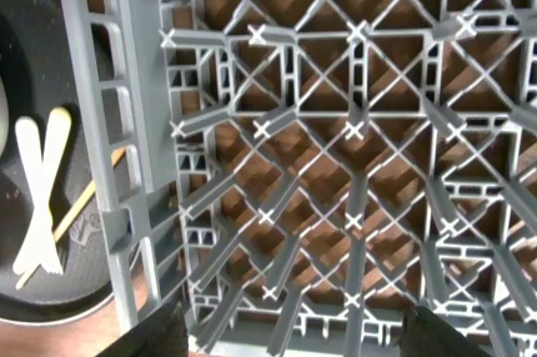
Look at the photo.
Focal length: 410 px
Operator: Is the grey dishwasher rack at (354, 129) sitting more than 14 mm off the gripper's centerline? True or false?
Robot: true
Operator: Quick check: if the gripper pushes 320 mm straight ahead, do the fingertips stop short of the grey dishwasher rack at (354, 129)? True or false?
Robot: false
